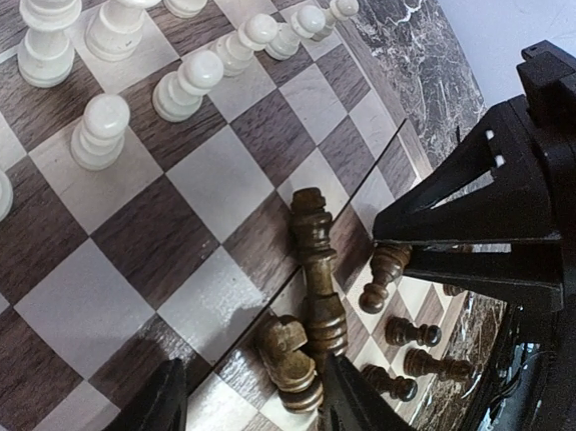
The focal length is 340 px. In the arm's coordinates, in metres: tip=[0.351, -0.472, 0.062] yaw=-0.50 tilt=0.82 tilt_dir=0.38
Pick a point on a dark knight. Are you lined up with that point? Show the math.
Dark knight: pixel (285, 361)
Going straight down, the gripper lands at: (225, 361)
Gap right in the picture ≈ 0.016 m
Gap up in the picture ≈ 0.001 m
Picture right, in the arm's axes = (cos(yaw), sin(yaw)) = (cos(-0.50), sin(-0.50)) = (0.878, -0.479)
Picture up, in the arm's axes = (-sin(yaw), cos(yaw)) = (0.479, 0.878)
Move = gap right · picture right + gap up · picture up = 0.016 · (0.878, -0.479) + 0.001 · (0.479, 0.878) = (0.015, -0.007) m
New position = tip + move = (0.351, -0.472) + (0.015, -0.007) = (0.366, -0.479) m
Length of the move = √(0.015² + (-0.007)²) = 0.017 m
Lined up (within 0.02 m)? 0.017 < 0.02, so yes
